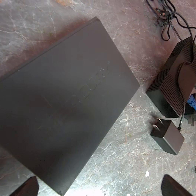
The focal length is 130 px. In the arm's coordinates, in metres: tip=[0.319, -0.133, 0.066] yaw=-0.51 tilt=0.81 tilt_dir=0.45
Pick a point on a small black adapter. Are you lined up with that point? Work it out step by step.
Small black adapter: at (166, 138)
Spot straight below the gripper: (80, 172)
Offset right in the image ≈ 0.146 m
Offset up in the image ≈ 0.028 m
Image right, in the arm's axes = (cos(yaw), sin(yaw)) = (cos(-0.51), sin(-0.51)) = (0.873, -0.488)
Image up, in the arm's axes = (-sin(yaw), cos(yaw)) = (0.488, 0.873)
Move = offset right × image right + offset up × image up = 0.146 × (0.873, -0.488) + 0.028 × (0.488, 0.873) = (0.141, -0.047) m
Target = tip + move = (0.319, -0.133) + (0.141, -0.047) = (0.460, -0.180) m
Distance to move = √(0.141² + (-0.047)²) = 0.149 m
Lined up (within 0.02 m)? 0.149 ≥ 0.02, so no
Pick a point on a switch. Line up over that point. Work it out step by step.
Switch: at (50, 97)
Spot straight below the gripper: (80, 172)
Offset right in the image ≈ -0.032 m
Offset up in the image ≈ 0.066 m
Image right, in the arm's axes = (cos(yaw), sin(yaw)) = (cos(-0.51), sin(-0.51)) = (0.873, -0.488)
Image up, in the arm's axes = (-sin(yaw), cos(yaw)) = (0.488, 0.873)
Move = offset right × image right + offset up × image up = -0.032 × (0.873, -0.488) + 0.066 × (0.488, 0.873) = (0.004, 0.073) m
Target = tip + move = (0.319, -0.133) + (0.004, 0.073) = (0.323, -0.060) m
Distance to move = √(0.004² + 0.073²) = 0.073 m
Lined up before moving (within 0.02 m)? 0.073 ≥ 0.02, so no
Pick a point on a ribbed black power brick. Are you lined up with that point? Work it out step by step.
Ribbed black power brick: at (176, 77)
Spot straight below the gripper: (80, 172)
Offset right in the image ≈ 0.179 m
Offset up in the image ≈ 0.128 m
Image right, in the arm's axes = (cos(yaw), sin(yaw)) = (cos(-0.51), sin(-0.51)) = (0.873, -0.488)
Image up, in the arm's axes = (-sin(yaw), cos(yaw)) = (0.488, 0.873)
Move = offset right × image right + offset up × image up = 0.179 × (0.873, -0.488) + 0.128 × (0.488, 0.873) = (0.219, 0.024) m
Target = tip + move = (0.319, -0.133) + (0.219, 0.024) = (0.538, -0.109) m
Distance to move = √(0.219² + 0.024²) = 0.220 m
Lined up (within 0.02 m)? 0.220 ≥ 0.02, so no
